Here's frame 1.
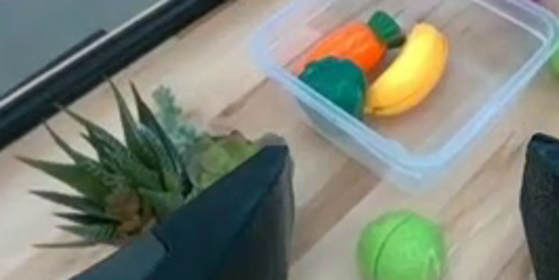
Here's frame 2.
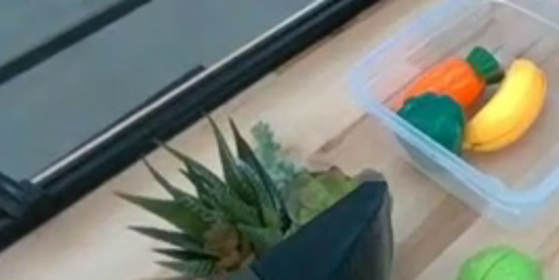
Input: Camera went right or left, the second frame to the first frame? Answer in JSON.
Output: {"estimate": "right"}
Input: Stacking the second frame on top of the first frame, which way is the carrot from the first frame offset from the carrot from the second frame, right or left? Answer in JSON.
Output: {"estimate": "left"}
